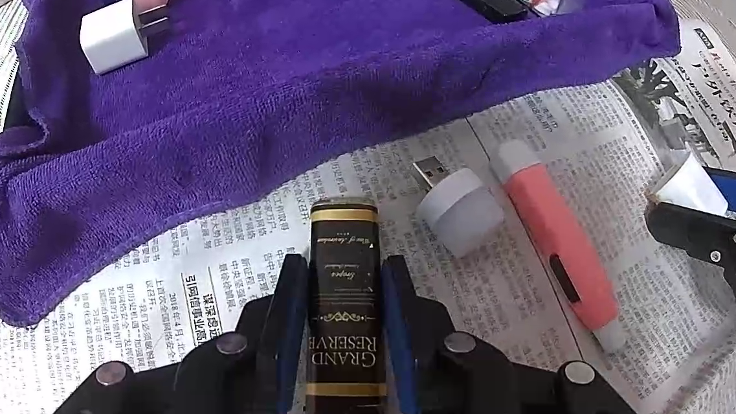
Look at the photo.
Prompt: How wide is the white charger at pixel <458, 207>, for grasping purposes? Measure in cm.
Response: 2.2 cm.

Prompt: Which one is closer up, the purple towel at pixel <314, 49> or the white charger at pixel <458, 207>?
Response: The white charger.

